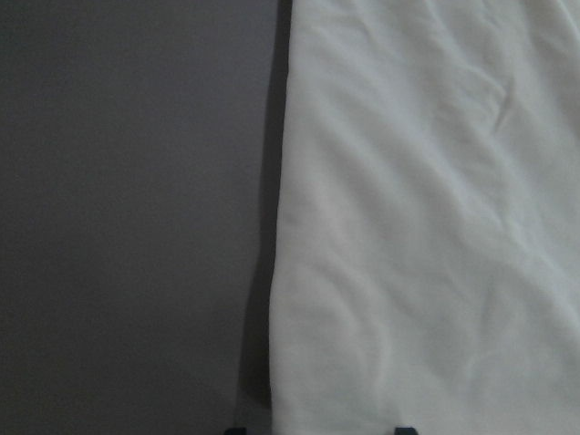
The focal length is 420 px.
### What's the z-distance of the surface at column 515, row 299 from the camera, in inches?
Somewhere near 7.1 inches.

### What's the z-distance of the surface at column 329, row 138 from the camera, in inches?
Somewhere near 6.3 inches.

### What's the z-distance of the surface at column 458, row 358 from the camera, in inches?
Somewhere near 6.8 inches.

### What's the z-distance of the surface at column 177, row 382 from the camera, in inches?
Somewhere near 5.7 inches.

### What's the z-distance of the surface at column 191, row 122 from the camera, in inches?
Somewhere near 6.1 inches.

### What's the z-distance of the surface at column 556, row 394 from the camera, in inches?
Somewhere near 7.1 inches.

